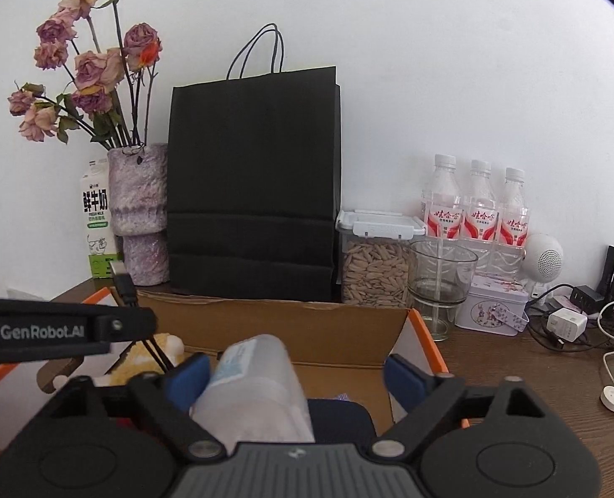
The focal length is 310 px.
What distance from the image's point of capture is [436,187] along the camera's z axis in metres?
0.428

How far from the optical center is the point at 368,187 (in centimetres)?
49.0

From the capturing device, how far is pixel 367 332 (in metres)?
0.285

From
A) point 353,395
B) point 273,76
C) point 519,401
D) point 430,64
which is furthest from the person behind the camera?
point 430,64

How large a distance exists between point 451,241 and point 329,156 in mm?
215

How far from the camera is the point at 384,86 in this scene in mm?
442

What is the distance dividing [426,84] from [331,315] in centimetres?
39.9

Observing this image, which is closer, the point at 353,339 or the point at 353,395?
the point at 353,395

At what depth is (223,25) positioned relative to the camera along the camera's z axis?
453 millimetres

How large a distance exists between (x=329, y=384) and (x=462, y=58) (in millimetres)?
523

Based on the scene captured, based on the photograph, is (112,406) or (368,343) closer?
(112,406)

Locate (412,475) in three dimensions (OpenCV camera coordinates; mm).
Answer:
(20, 40, 43)

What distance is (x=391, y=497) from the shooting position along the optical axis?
38mm

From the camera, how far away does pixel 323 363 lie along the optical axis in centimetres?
29.8

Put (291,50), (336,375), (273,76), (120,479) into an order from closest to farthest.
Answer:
(120,479)
(336,375)
(273,76)
(291,50)

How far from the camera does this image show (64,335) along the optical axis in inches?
3.23

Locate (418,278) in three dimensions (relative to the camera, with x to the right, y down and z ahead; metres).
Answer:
(0.133, 0.033, 0.353)

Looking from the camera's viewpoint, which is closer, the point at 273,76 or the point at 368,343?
the point at 368,343

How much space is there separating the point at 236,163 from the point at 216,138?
49 mm

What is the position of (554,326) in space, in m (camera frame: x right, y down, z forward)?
(0.371, 0.101, 0.346)

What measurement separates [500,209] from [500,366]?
0.248 metres

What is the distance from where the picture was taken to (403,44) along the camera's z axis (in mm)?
415

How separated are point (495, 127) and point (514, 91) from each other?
85 millimetres
